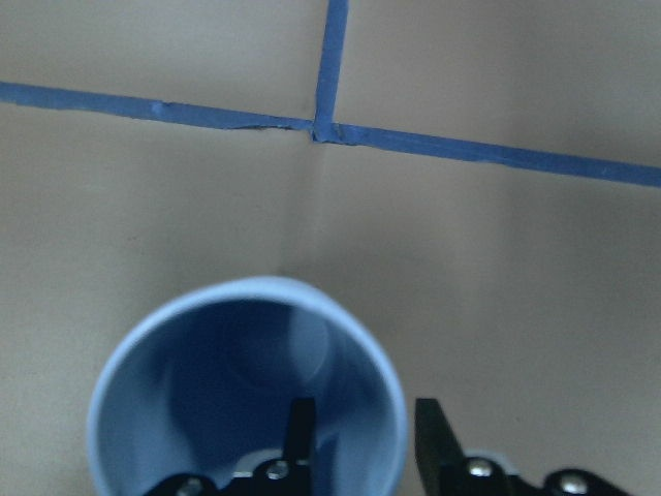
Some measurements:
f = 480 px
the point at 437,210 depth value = 23.2 centimetres.
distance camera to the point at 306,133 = 23.0 centimetres.
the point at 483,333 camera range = 23.0 centimetres.
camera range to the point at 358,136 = 23.1 centimetres.
